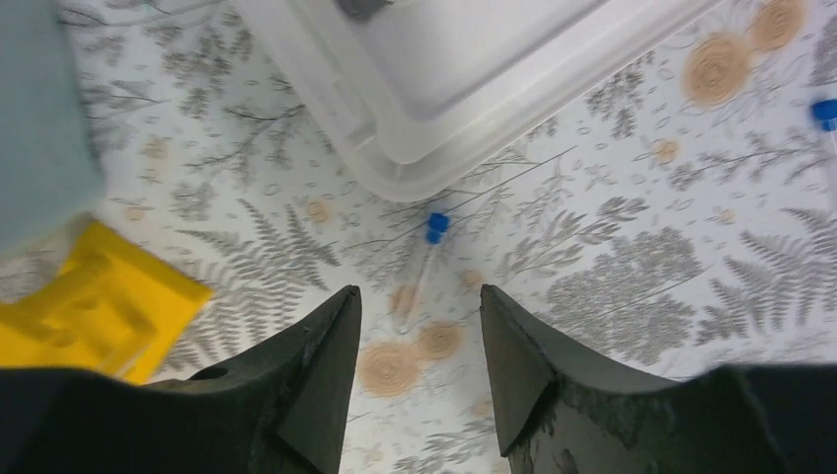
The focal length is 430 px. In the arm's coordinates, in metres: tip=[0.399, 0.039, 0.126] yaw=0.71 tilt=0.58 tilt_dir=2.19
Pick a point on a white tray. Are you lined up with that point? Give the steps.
White tray: at (428, 83)
Spot straight below the gripper: (410, 214)
Error right in the picture: about 0.011 m
Error up in the picture: about 0.076 m
Picture right, in the arm's axes = (cos(yaw), sin(yaw)) = (cos(0.71), sin(0.71)) = (0.758, 0.652)
Picture up, in the arm's axes = (-sin(yaw), cos(yaw)) = (-0.652, 0.758)
Move = error right * picture right + error up * picture up = 0.011 * (0.758, 0.652) + 0.076 * (-0.652, 0.758) = (-0.041, 0.065) m
Target = tip + move = (0.399, 0.039) + (-0.041, 0.065) = (0.358, 0.104) m
Distance to move = sqrt((-0.041)^2 + 0.065^2) = 0.077 m
Lined up (within 0.02 m)? 0.077 >= 0.02, so no
